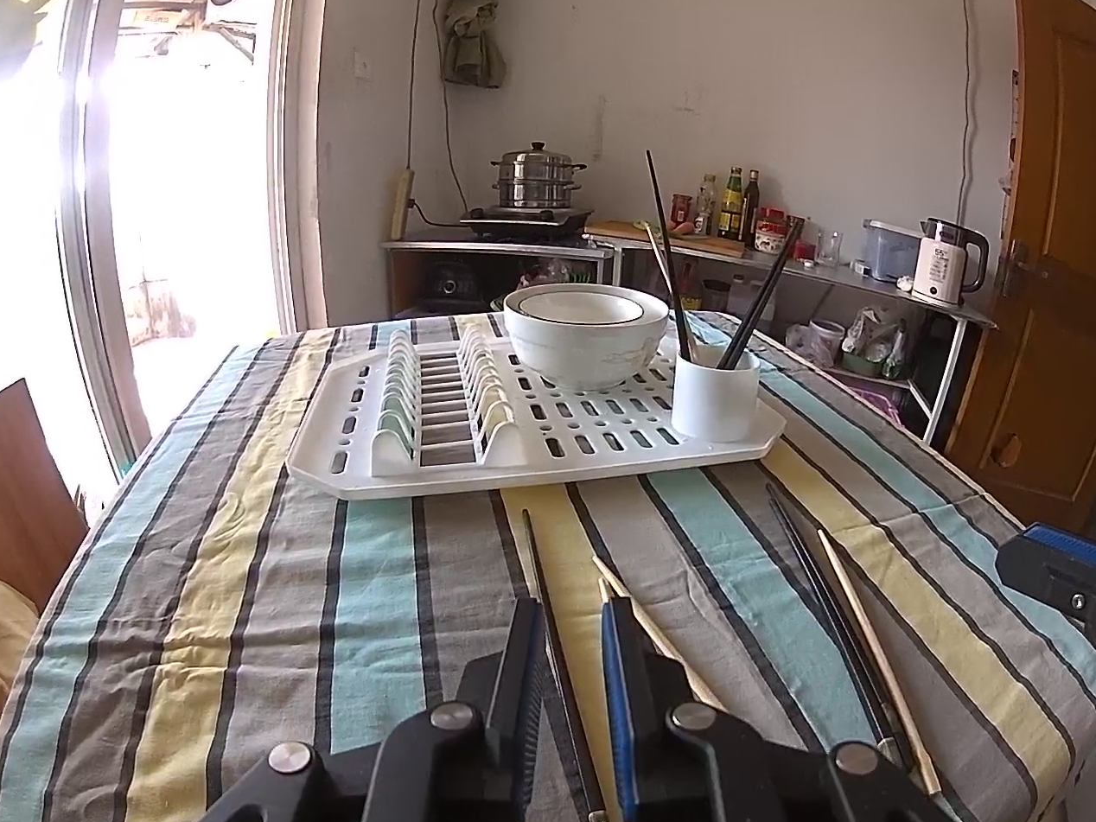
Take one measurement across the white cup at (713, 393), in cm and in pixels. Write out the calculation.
Actual size ≈ 6.5 cm
Endpoints: (674, 389), (757, 398)
Apparent size = √((757 − 674)² + (398 − 389)²) = 83 px
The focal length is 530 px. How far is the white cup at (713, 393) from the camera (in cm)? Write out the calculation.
Depth = focal length × actual size / apparent size = 530 × 6.5 / 83 = 41.5 cm
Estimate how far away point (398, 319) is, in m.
1.65
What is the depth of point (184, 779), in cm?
15.3
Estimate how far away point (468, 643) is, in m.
0.24
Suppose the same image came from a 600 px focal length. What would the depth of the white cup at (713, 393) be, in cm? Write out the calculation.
Depth = focal length × actual size / apparent size = 600 × 6.5 / 83 = 47.0 cm
